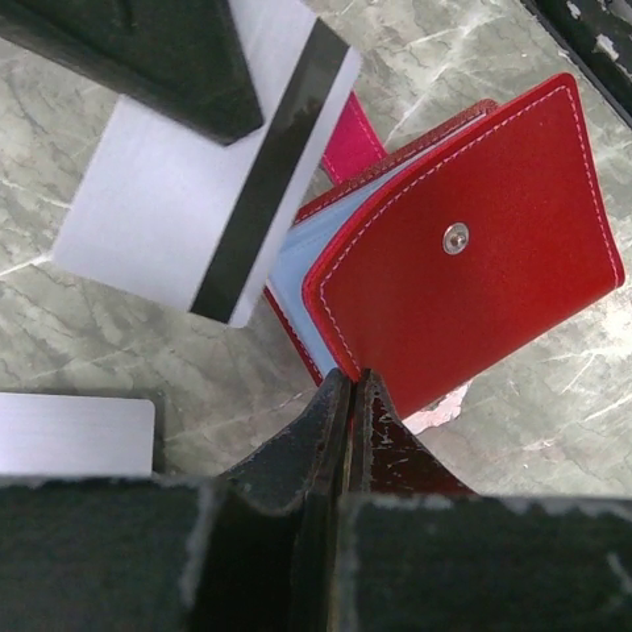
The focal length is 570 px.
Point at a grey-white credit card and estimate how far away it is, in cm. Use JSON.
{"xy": [184, 204], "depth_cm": 13.7}
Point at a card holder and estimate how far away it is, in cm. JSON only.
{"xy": [448, 256], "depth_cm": 14.6}
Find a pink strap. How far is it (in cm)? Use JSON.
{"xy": [354, 152], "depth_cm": 19.8}
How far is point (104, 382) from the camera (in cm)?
20.5
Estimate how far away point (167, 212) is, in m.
0.14
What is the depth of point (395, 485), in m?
0.08
